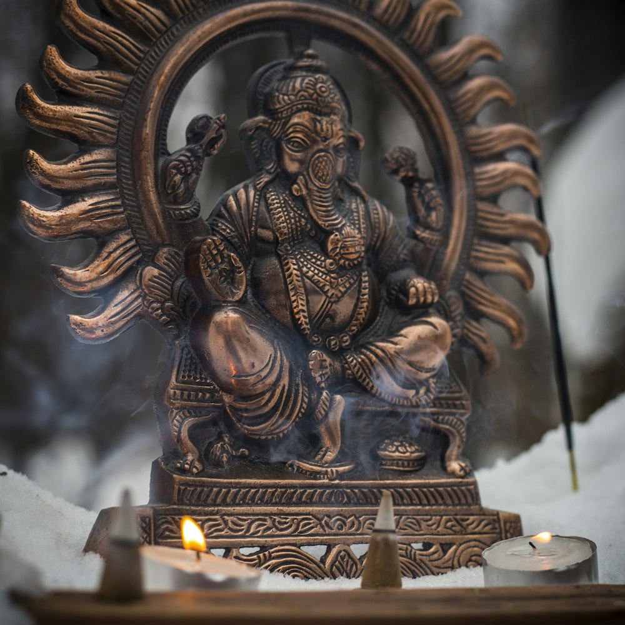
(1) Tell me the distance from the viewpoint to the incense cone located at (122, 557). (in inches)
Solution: approx. 13.9 inches
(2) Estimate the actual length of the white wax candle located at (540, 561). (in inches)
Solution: approx. 1.5 inches
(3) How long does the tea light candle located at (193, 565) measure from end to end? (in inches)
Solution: approx. 1.4 inches
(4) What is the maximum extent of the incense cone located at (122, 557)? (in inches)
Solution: approx. 1.2 inches
